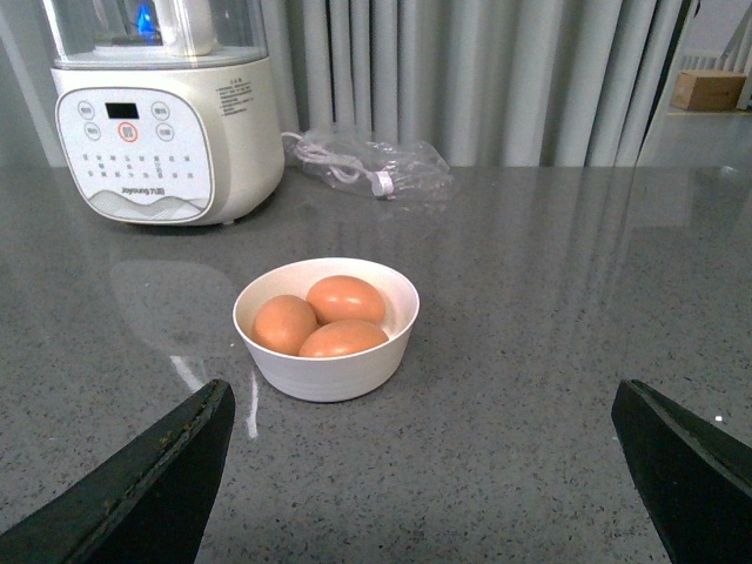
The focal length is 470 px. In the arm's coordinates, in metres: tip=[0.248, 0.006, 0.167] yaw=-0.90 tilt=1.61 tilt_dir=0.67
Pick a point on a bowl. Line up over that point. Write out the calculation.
Bowl: pixel (337, 378)
Going straight down, the gripper lands: below the image
Gap right in the image ~ -0.034 m
Gap up in the image ~ 0.131 m
Image right, in the arm's axes = (cos(yaw), sin(yaw)) = (cos(-0.90), sin(-0.90)) = (0.622, -0.783)
Image up, in the arm's axes = (-sin(yaw), cos(yaw)) = (0.783, 0.622)
Move = gap right * image right + gap up * image up = -0.034 * (0.622, -0.783) + 0.131 * (0.783, 0.622) = (0.081, 0.108) m
Goal = tip + move = (0.248, 0.006) + (0.081, 0.108) = (0.329, 0.114) m
Length of the move = sqrt(0.081**2 + 0.108**2) = 0.135 m
Lined up before moving (within 0.02 m)? 0.135 >= 0.02, so no
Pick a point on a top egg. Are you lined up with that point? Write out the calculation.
Top egg: pixel (341, 296)
Going straight down, the gripper lands: below the image
Gap right in the image ~ -0.036 m
Gap up in the image ~ 0.199 m
Image right, in the arm's axes = (cos(yaw), sin(yaw)) = (cos(-0.90), sin(-0.90)) = (0.622, -0.783)
Image up, in the arm's axes = (-sin(yaw), cos(yaw)) = (0.783, 0.622)
Move = gap right * image right + gap up * image up = -0.036 * (0.622, -0.783) + 0.199 * (0.783, 0.622) = (0.133, 0.152) m
Goal = tip + move = (0.248, 0.006) + (0.133, 0.152) = (0.381, 0.158) m
Length of the move = sqrt(0.133**2 + 0.152**2) = 0.202 m
Lined up (within 0.02 m)? 0.202 >= 0.02, so no
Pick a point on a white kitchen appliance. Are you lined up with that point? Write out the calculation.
White kitchen appliance: pixel (168, 128)
Going straight down, the gripper lands: below the image
Gap right in the image ~ -0.202 m
Gap up in the image ~ 0.367 m
Image right, in the arm's axes = (cos(yaw), sin(yaw)) = (cos(-0.90), sin(-0.90)) = (0.622, -0.783)
Image up, in the arm's axes = (-sin(yaw), cos(yaw)) = (0.783, 0.622)
Move = gap right * image right + gap up * image up = -0.202 * (0.622, -0.783) + 0.367 * (0.783, 0.622) = (0.162, 0.386) m
Goal = tip + move = (0.248, 0.006) + (0.162, 0.386) = (0.410, 0.392) m
Length of the move = sqrt(0.162**2 + 0.386**2) = 0.419 m
Lined up (within 0.02 m)? 0.419 >= 0.02, so no
